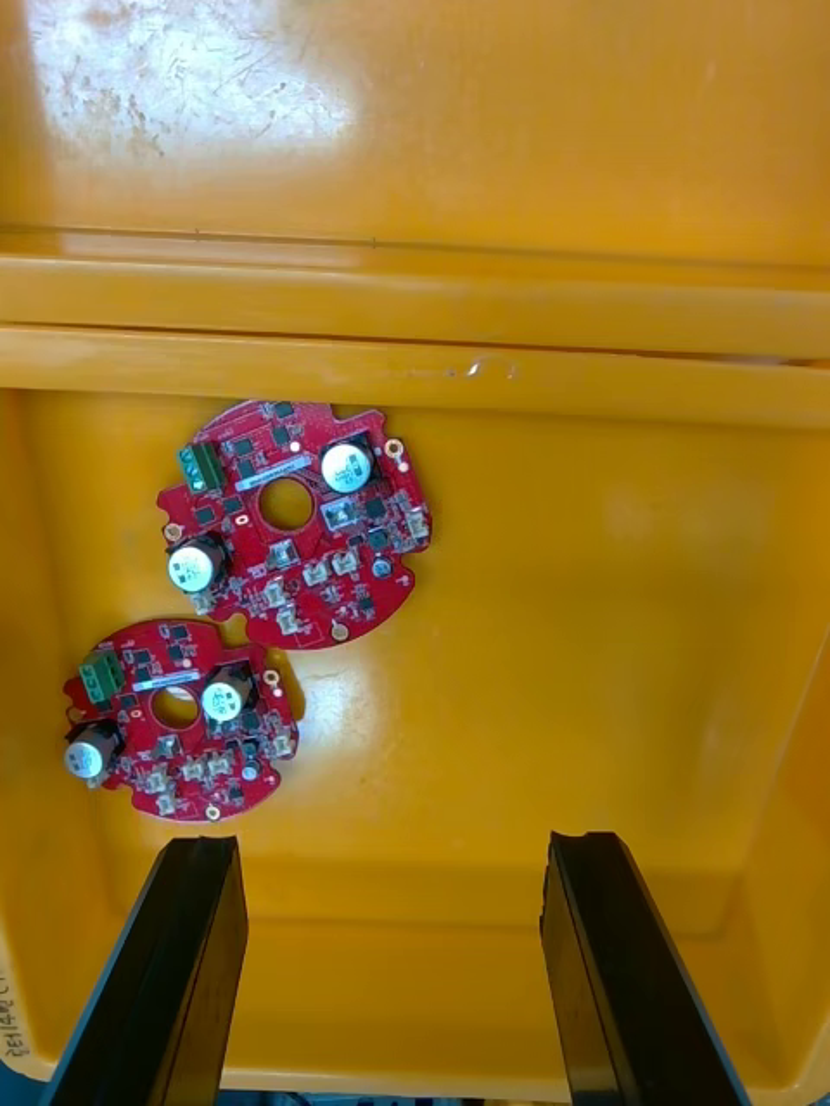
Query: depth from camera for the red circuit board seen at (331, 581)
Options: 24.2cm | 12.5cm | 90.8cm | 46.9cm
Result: 24.2cm
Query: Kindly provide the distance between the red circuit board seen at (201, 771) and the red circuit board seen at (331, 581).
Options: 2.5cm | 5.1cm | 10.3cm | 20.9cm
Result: 10.3cm
